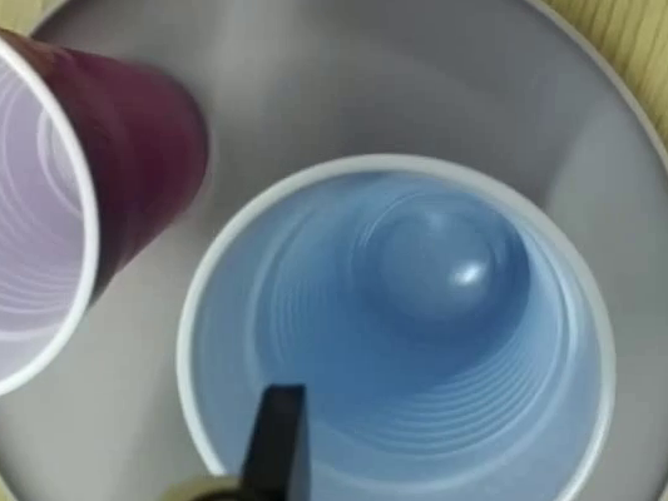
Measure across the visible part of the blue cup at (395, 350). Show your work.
Actual span ≈ 9.4 cm
Edge pixels: (214, 242), (589, 467)
Apparent span = √((589 − 214)² + (467 − 242)²) = 437 px
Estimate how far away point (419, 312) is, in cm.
31.0
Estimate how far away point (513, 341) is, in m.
0.285
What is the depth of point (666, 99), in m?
0.284
